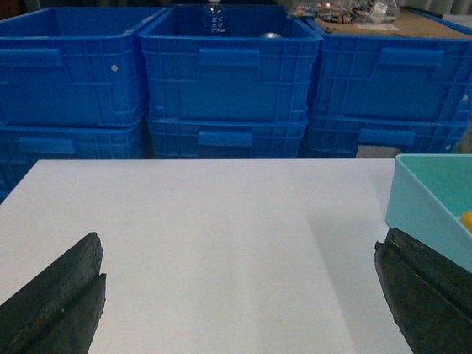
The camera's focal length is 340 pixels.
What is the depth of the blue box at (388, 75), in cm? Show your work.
Physical span ≈ 15.5 cm
Opposite edges: (384, 118), (393, 36)
Apparent span = √((393 - 384)² + (118 - 36)²) = 82 px
Depth = focal length · physical span / apparent span = 340 · 15.5 / 82 = 64.3 cm
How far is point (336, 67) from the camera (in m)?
0.632
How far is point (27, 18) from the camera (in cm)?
75.1
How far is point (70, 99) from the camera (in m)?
0.591
